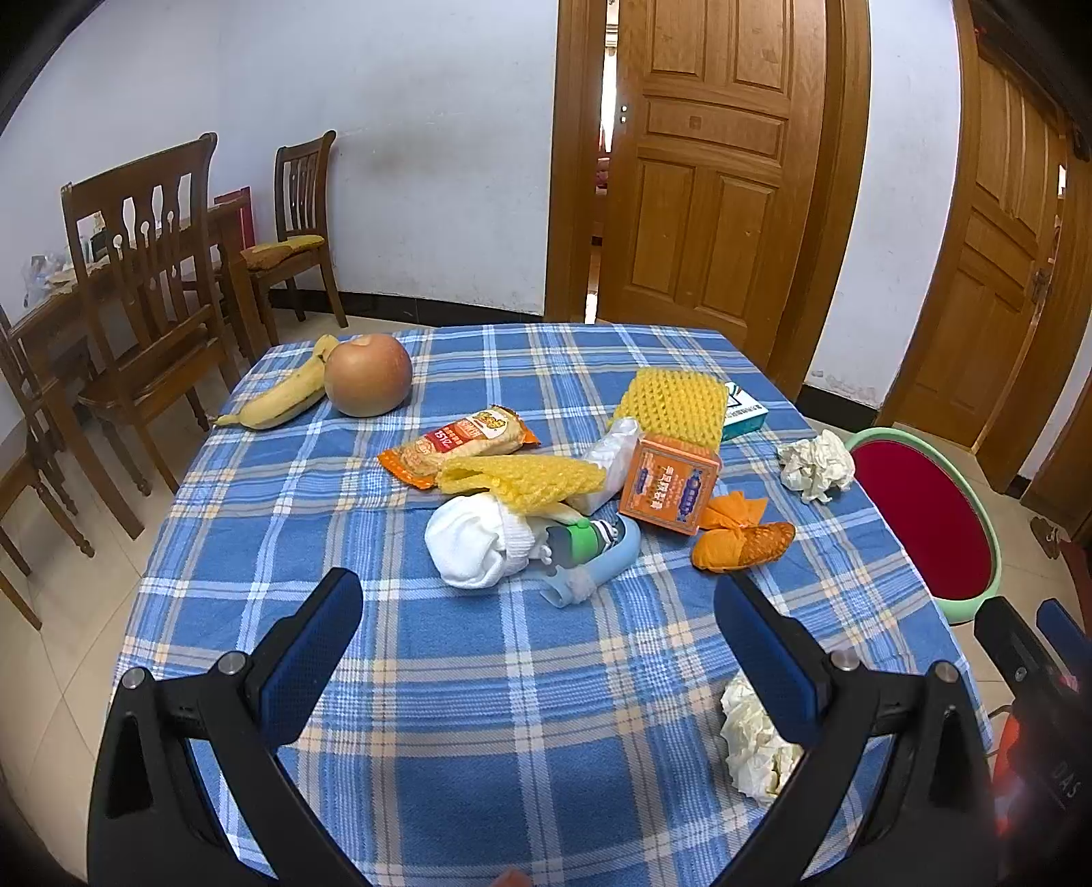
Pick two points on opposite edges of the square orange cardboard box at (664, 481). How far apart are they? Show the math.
Real span ≈ 4.7 cm
Edge pixels: (629, 471), (709, 495)
Span in pixels = √((709 - 629)² + (495 - 471)²) = 84 px
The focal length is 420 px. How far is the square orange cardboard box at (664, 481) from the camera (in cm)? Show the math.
Depth = focal length · real span / span in pixels = 420 · 4.7 / 84 = 23.5 cm
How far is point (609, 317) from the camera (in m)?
1.756
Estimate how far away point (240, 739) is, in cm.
4.1
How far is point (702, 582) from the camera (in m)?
0.220
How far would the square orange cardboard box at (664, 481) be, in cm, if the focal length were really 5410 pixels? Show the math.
Depth = focal length · real span / span in pixels = 5410 · 4.7 / 84 = 302.7 cm
